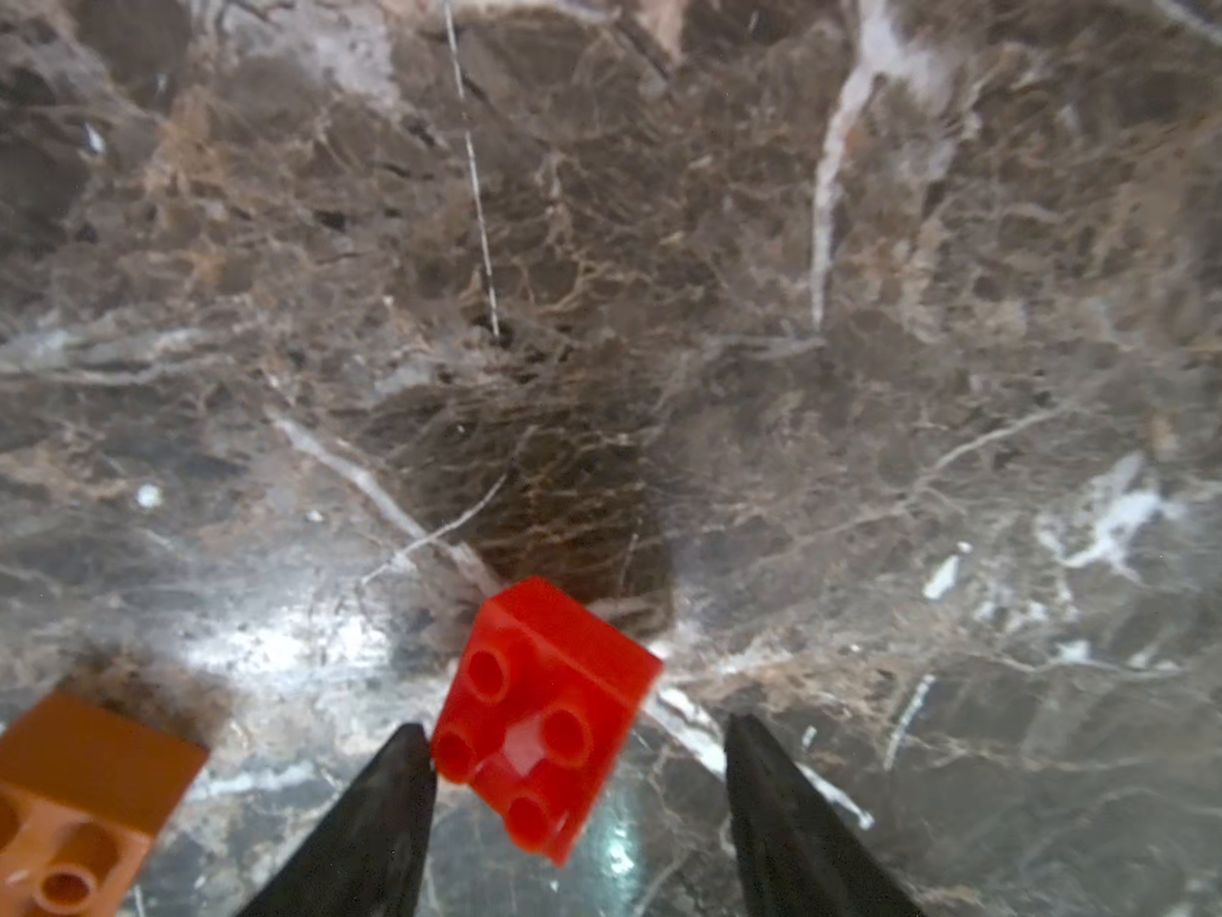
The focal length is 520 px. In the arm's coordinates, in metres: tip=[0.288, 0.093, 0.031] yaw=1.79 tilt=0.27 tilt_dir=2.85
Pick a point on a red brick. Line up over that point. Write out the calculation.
Red brick: at (547, 714)
Going straight down, the gripper lands at: (581, 751)
Offset right in the image ~ -0.006 m
Offset up in the image ~ 0.013 m
Image right, in the arm's axes = (cos(yaw), sin(yaw)) = (cos(1.79), sin(1.79)) = (-0.217, 0.976)
Image up, in the arm's axes = (-sin(yaw), cos(yaw)) = (-0.976, -0.217)
Move = offset right * image right + offset up * image up = -0.006 * (-0.217, 0.976) + 0.013 * (-0.976, -0.217) = (-0.011, -0.009) m
New position = tip + move = (0.288, 0.093) + (-0.011, -0.009) = (0.277, 0.084) m
Length of the move = sqrt((-0.011)**2 + (-0.009)**2) = 0.014 m
Lined up to begin with (within 0.02 m)? 0.014 < 0.02, so yes
